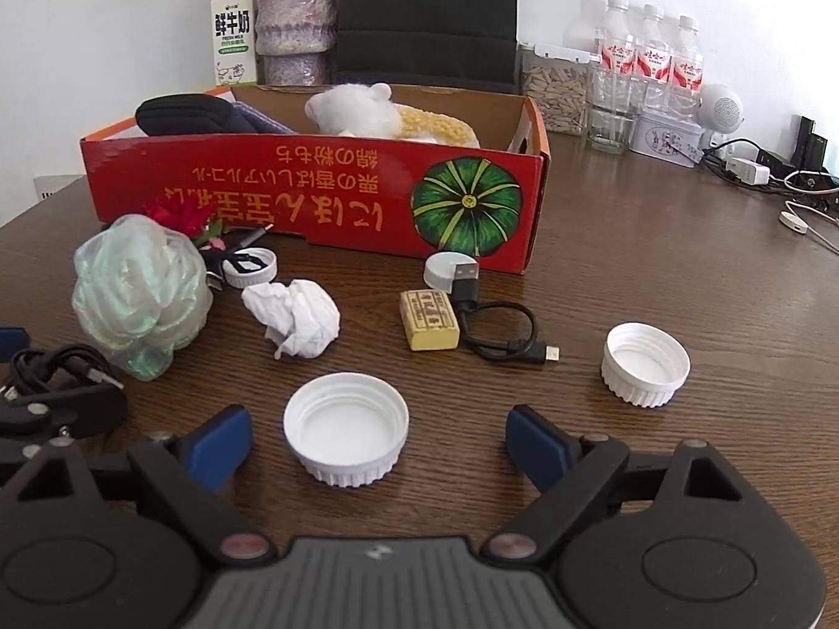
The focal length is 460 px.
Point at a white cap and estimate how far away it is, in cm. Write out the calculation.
Position in the image: (347, 438)
Opposite edges: (283, 430), (409, 430)
Size in pixels = 409 − 283 = 126 px
Real size ≈ 4.1 cm
Depth = focal length × real size / size in pixels = 460 × 4.1 / 126 = 15.0 cm
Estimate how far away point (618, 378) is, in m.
0.17
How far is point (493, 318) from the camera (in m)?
0.22
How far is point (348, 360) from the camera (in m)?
0.20
